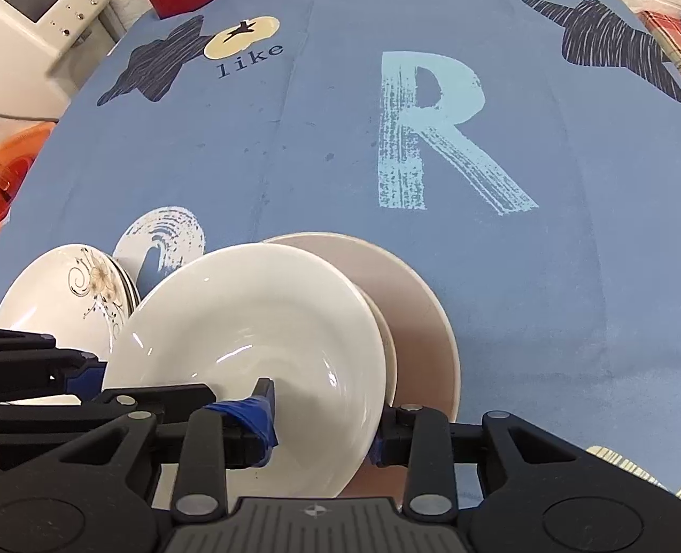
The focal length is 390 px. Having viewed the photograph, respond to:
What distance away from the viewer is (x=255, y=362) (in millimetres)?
147

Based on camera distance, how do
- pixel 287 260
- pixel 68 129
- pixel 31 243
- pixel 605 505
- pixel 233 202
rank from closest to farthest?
pixel 605 505 → pixel 287 260 → pixel 233 202 → pixel 31 243 → pixel 68 129

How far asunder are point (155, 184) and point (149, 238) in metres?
0.063

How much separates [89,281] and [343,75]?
297 millimetres

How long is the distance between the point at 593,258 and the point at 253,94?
34.0cm

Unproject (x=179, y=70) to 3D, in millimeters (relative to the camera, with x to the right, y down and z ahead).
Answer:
(-203, -270, 437)

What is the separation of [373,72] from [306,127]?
0.308ft

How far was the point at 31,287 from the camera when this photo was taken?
270mm

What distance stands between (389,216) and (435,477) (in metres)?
0.224

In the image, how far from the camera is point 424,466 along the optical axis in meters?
0.070

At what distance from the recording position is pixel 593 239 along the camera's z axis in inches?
9.33

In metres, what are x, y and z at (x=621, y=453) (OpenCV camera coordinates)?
(0.169, 0.102, 0.177)

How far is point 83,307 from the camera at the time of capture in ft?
0.893

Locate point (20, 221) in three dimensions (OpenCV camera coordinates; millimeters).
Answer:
(-406, -76, 387)

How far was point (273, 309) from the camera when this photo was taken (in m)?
0.142

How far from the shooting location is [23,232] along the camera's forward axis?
14.74 inches

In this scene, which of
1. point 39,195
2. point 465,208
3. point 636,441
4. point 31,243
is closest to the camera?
point 636,441

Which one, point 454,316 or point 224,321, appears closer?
point 224,321

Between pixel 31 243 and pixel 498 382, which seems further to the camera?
pixel 31 243

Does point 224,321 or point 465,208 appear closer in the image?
point 224,321

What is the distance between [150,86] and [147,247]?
0.270 metres

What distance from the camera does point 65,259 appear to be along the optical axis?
10.80 inches

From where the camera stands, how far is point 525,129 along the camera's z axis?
0.287 metres
